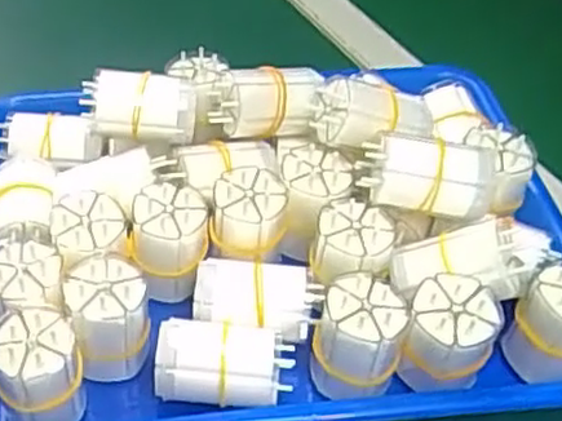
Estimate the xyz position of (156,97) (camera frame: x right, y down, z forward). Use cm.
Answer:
(-7.0, -6.4, 46.0)

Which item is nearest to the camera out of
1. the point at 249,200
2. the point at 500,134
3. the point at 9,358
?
the point at 9,358

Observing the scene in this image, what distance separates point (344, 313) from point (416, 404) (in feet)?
0.175

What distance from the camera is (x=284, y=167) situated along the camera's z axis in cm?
45.6

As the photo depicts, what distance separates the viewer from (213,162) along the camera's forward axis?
461 mm

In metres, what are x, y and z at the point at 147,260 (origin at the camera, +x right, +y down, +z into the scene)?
(-0.068, 0.026, 0.422)

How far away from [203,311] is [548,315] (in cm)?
16.1

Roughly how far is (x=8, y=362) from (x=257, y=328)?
0.397 ft

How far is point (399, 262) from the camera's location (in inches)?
17.26

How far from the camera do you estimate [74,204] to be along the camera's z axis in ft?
1.342

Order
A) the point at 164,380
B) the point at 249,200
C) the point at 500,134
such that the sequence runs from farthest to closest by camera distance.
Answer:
the point at 500,134, the point at 249,200, the point at 164,380

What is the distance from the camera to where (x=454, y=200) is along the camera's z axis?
1.422 ft

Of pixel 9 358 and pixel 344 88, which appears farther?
pixel 344 88

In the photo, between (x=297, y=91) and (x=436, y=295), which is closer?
(x=436, y=295)

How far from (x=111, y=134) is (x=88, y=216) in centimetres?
7.0

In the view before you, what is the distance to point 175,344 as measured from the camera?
39.4cm

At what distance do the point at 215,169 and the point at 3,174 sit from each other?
12.0 centimetres

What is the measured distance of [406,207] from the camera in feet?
1.443

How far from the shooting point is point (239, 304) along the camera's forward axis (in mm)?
415

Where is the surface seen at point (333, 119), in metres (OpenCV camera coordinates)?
(0.028, -0.049, 0.453)

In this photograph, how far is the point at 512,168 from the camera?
46.7 centimetres

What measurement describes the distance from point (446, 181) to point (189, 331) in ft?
0.484

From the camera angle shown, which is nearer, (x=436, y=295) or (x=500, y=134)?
(x=436, y=295)
